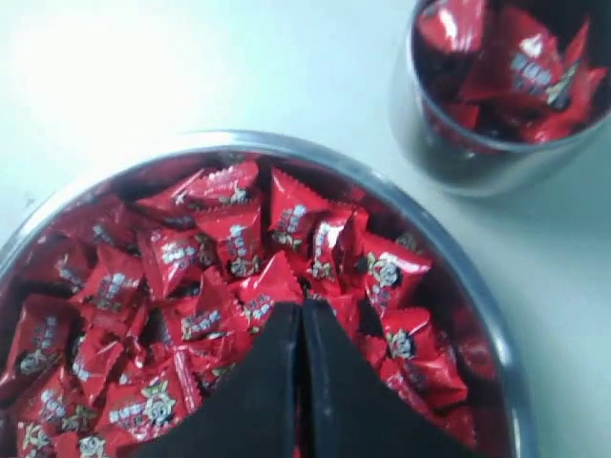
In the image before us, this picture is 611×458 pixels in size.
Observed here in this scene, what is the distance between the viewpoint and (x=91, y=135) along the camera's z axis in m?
0.24

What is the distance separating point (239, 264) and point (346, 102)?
9.1 cm

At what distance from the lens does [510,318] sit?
0.20 metres

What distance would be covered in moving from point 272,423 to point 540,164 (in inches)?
4.97

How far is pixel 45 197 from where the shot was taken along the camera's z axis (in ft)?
0.80

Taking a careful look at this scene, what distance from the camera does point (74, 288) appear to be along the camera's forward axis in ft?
0.69

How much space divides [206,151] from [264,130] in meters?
0.04

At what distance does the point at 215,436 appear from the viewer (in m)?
0.06

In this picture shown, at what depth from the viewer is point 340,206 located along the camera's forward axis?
0.647 feet

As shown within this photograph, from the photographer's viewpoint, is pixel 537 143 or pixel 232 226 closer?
pixel 537 143

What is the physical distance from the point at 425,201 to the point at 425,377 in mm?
75

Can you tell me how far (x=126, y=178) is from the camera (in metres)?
0.20

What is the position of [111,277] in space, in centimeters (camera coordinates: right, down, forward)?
(-8.1, 2.8, 19.8)

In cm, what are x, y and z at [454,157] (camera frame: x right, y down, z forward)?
(4.9, -1.7, 15.5)

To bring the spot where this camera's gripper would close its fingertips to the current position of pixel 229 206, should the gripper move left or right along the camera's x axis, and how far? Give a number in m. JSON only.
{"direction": "left", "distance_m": 0.031}

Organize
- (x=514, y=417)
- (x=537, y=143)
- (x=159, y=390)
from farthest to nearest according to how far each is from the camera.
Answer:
(x=159, y=390) > (x=514, y=417) > (x=537, y=143)

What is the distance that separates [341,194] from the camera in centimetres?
19.4

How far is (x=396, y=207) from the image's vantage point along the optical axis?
0.18 m

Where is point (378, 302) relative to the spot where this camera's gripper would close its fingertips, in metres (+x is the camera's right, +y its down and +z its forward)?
(0.032, 0.007, 0.076)

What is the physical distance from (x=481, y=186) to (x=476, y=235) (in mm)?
35

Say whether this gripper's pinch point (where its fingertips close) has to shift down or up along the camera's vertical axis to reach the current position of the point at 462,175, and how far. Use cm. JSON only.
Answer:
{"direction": "up", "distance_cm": 4.4}

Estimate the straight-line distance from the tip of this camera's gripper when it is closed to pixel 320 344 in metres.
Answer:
0.03

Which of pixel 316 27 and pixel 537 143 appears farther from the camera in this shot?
pixel 316 27

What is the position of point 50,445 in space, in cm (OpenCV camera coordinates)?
(-11.0, 10.2, 20.5)

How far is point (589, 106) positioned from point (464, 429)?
0.12m

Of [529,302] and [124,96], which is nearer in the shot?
[529,302]

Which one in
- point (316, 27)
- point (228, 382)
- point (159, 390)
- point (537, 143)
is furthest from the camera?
point (316, 27)
